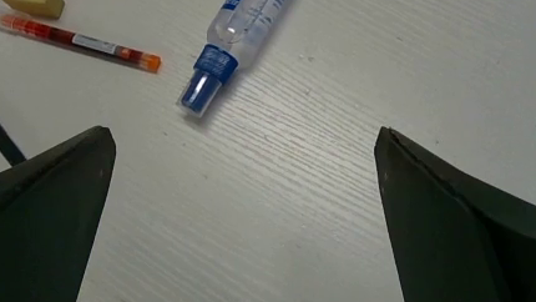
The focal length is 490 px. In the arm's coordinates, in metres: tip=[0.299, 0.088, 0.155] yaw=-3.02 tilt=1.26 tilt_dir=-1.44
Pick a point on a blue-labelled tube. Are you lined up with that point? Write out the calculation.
Blue-labelled tube: pixel (254, 4)
Where the gripper would land, going straight down: (264, 203)
Error right in the picture ≈ -0.005 m
Error up in the picture ≈ 0.111 m
Picture right, in the arm's axes = (cos(yaw), sin(yaw)) = (cos(-3.02), sin(-3.02)) = (-0.993, -0.121)
Picture up, in the arm's axes = (-sin(yaw), cos(yaw)) = (0.121, -0.993)
Move = error right · picture right + error up · picture up = -0.005 · (-0.993, -0.121) + 0.111 · (0.121, -0.993) = (0.018, -0.110) m
Target = tip + move = (0.299, 0.088) + (0.018, -0.110) = (0.317, -0.022) m
Distance to move = √(0.018² + (-0.110)²) = 0.111 m
Lined up (within 0.02 m)? 0.111 ≥ 0.02, so no
